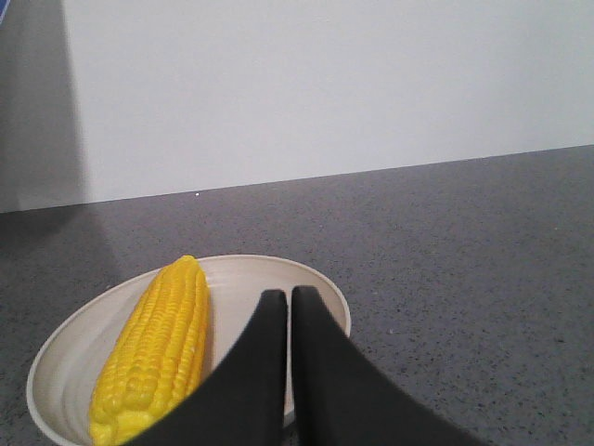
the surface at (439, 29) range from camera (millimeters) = 592
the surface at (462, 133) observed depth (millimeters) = 642
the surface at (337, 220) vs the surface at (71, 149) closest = surface at (337, 220)
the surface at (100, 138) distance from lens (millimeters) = 636
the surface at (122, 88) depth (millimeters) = 612
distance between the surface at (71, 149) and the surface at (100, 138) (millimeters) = 45
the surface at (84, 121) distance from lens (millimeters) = 627
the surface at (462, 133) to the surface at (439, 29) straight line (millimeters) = 144
